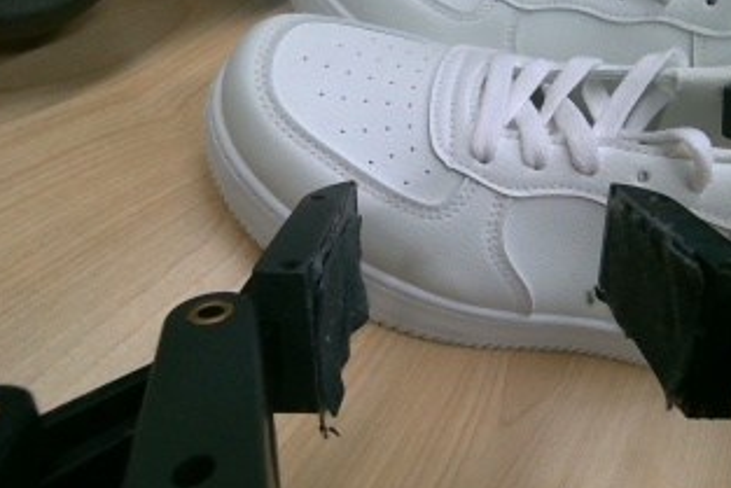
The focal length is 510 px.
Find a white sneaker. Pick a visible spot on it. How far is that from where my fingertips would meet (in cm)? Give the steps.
Where the fingertips would meet: at (477, 223), depth ≈ 11.2 cm
White sneaker: at (346, 101), depth ≈ 16.4 cm
Ahead = object depth − fingertip depth = 16.4 − 11.2 = 5.2 cm
Right of the fingertips ≈ -3.7 cm
Down from the fingertips ≈ -3.9 cm
Total distance = √(ahead² + right² + down²) = √(5.2² + (-3.7)² + (-3.9)²) = 7.5 cm
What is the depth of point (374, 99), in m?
0.166
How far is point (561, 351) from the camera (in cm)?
21.2
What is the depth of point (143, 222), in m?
0.179
